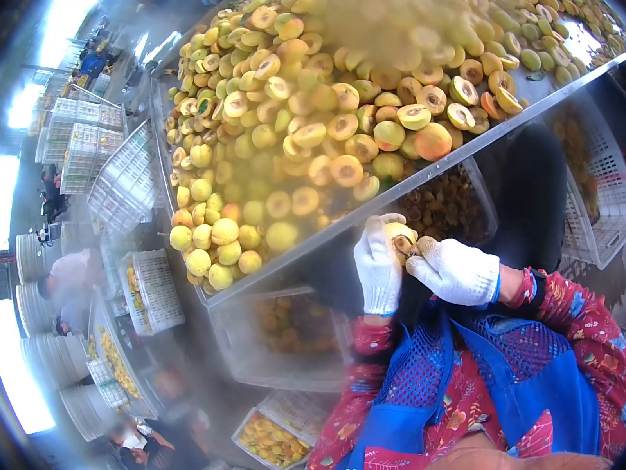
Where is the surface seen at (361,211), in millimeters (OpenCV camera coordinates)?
(87, -42, 424)

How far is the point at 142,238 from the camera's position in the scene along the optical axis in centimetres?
158.1

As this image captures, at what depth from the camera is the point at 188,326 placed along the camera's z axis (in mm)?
1405

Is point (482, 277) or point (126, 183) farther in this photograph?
point (126, 183)

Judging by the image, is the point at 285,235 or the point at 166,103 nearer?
the point at 285,235

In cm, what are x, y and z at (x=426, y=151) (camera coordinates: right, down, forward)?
(19.6, -14.7, 36.9)

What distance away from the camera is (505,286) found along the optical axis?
213mm

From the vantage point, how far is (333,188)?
1.614ft

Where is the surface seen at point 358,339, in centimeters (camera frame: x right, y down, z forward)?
(6.8, 15.8, 33.6)

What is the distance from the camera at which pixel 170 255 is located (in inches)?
55.23

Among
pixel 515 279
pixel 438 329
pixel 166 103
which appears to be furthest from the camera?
pixel 166 103

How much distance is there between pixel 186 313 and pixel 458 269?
159.8 centimetres

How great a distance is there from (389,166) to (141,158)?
990mm

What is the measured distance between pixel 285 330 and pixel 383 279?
84.2 cm

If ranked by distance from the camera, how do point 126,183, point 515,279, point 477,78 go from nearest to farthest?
point 515,279 < point 477,78 < point 126,183

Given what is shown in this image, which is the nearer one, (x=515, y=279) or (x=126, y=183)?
(x=515, y=279)

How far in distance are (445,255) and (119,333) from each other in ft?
7.54

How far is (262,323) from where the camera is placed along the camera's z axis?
3.419ft

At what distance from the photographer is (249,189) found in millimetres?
575

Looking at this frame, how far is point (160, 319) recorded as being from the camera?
1231 mm

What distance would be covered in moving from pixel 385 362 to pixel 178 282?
1469mm

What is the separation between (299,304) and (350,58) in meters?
0.92

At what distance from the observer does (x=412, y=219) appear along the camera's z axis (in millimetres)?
585
